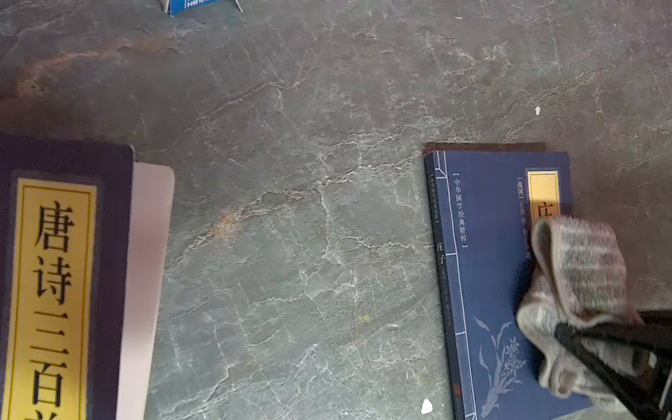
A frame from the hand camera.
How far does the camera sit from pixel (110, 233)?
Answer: ~12.9 centimetres
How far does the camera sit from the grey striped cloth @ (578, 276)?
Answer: ~28.7 centimetres
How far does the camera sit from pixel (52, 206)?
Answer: ~13.4 centimetres
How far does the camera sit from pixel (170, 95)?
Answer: ~23.1 centimetres
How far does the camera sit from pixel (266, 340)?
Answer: ~23.1 centimetres
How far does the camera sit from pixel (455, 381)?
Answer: ~26.8 centimetres
